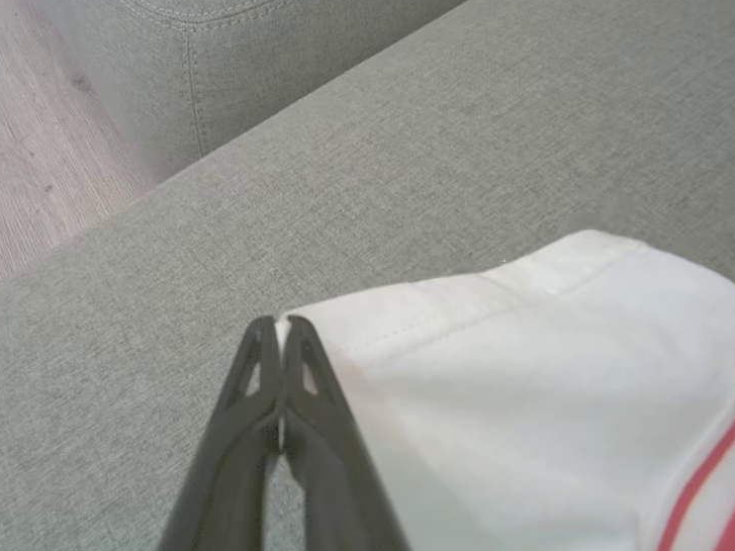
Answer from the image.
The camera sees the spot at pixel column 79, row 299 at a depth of 18.9cm.
